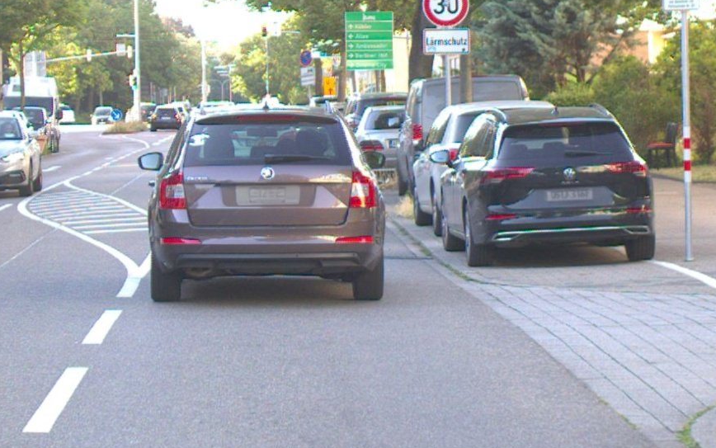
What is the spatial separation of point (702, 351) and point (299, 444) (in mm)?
4963

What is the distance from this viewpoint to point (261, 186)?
1967 cm

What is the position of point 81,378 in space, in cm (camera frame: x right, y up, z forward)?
(-151, -84, 1545)

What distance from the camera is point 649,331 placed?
60.0ft

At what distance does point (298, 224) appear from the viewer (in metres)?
19.7

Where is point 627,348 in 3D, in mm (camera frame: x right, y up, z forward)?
(1609, -742, 17029)

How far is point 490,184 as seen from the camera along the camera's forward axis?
87.6 feet

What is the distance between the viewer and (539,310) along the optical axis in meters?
20.4

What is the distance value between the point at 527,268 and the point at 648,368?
1055cm

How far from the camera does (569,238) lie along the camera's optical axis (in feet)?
84.2

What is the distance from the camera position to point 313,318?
19767 mm

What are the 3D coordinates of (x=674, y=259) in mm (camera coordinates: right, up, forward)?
(2954, -325, 26545)

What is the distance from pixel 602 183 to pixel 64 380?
10984 mm

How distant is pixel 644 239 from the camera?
25802 millimetres

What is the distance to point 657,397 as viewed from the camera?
14650 millimetres

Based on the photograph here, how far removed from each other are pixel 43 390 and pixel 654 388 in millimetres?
3235
